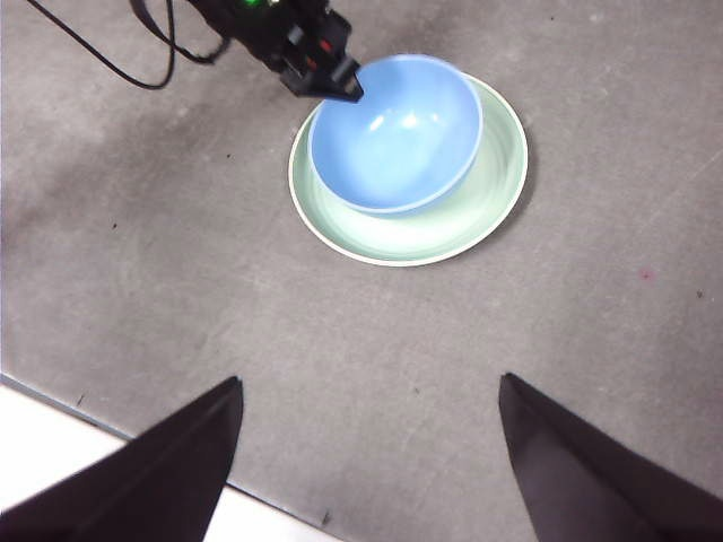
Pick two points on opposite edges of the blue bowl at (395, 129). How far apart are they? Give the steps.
Physical span ~ 13.8 cm
Edge pixels: (335, 193), (464, 76)
Span in pixels = sqrt((464 - 335)**2 + (193 - 76)**2) = 174 px
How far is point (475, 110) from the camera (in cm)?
40.4
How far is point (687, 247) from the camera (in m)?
0.393
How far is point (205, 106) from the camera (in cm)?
51.7
